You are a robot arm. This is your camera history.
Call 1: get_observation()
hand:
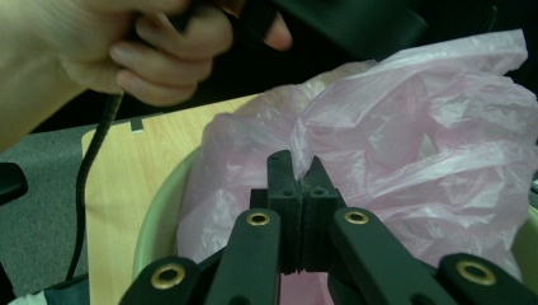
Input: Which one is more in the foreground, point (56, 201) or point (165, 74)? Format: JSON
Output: {"answer": "point (165, 74)"}
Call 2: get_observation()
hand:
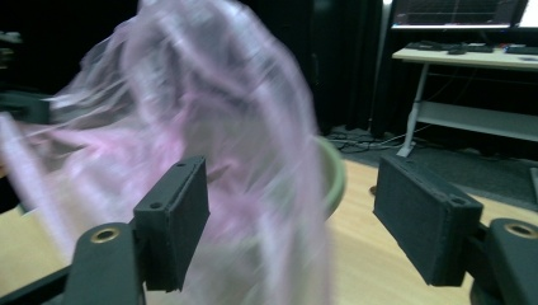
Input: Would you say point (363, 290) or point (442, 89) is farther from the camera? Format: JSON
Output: {"answer": "point (442, 89)"}
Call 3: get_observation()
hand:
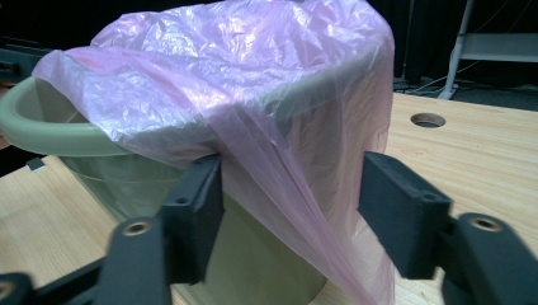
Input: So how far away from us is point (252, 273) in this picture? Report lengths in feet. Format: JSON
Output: {"answer_ft": 0.6}
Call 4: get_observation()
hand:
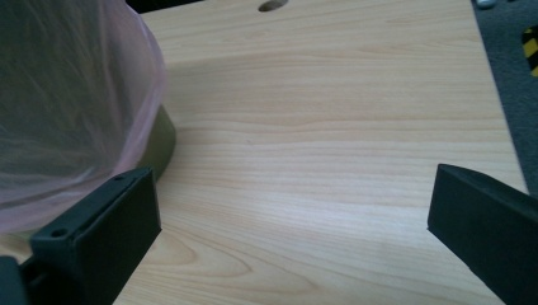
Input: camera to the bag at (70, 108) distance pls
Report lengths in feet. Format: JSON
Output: {"answer_ft": 0.6}
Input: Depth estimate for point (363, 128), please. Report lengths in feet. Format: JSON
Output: {"answer_ft": 0.7}
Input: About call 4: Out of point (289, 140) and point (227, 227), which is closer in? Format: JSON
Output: {"answer": "point (227, 227)"}
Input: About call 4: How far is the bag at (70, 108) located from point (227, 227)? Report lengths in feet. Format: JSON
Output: {"answer_ft": 0.4}
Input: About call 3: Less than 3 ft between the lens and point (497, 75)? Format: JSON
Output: {"answer": false}
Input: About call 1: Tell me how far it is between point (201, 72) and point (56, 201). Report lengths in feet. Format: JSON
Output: {"answer_ft": 4.9}
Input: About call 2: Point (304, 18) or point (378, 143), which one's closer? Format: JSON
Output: {"answer": "point (304, 18)"}
